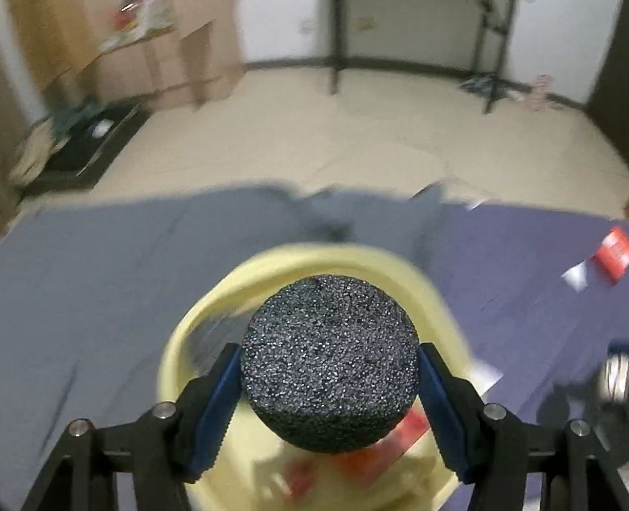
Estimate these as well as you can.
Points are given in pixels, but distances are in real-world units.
Question: How far would I have to move to get from the spot at pixel [580, 385] to the spot at pixel [331, 19] in a straight line?
Answer: 1968 millimetres

Question: Please determine whether the spot at pixel [192, 468] is closer to the camera than the spot at pixel [580, 385]. Reply YES or NO.
Answer: YES

Question: What distance is the spot at pixel [222, 406] from the camera at?
Answer: 86 millimetres

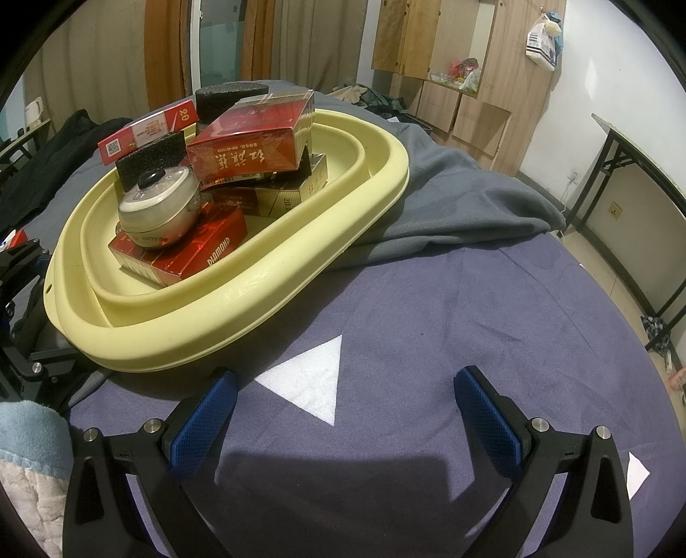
Question: How far would I have to move to get from the spot at pixel [371, 78] to the spot at pixel [534, 137] in a straight line?
Answer: 1475 millimetres

Question: Please determine whether the spot at pixel [534, 137] is closer to the camera than the spot at pixel [380, 73]. Reply YES or NO.
Answer: YES

Question: What distance is the spot at pixel [354, 292] from the camera at?
Answer: 150 millimetres

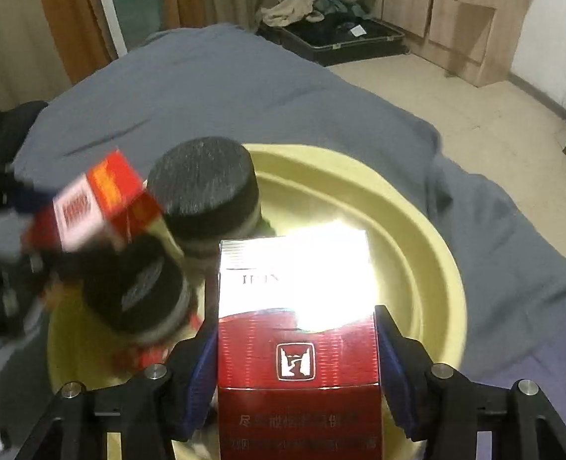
Question: How far would I have to move to get from the spot at pixel [418, 213] to the spot at pixel [167, 234] in a straight line?
Answer: 166 millimetres

Question: Please determine whether the spot at pixel [69, 26] is closer to the camera than the spot at pixel [418, 213]. Reply YES or NO.
Answer: NO

Question: What distance is the spot at pixel [167, 234] from the camera at?
Answer: 197 millimetres

